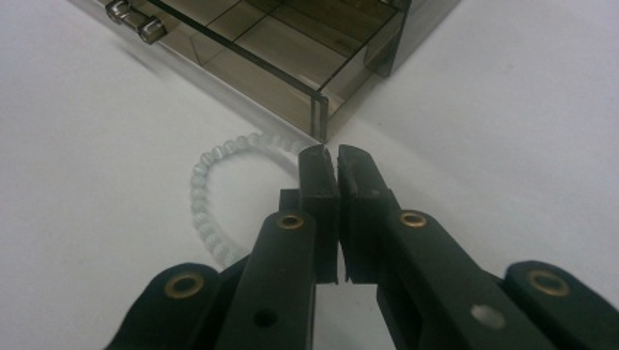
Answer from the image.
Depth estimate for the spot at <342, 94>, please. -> About 14.1 centimeters from the camera.
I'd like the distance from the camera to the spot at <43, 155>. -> I'd say 14.4 centimeters.
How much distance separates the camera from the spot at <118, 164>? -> Around 14.1 centimeters.
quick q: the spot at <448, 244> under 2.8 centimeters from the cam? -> No
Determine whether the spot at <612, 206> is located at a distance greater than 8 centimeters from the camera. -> Yes
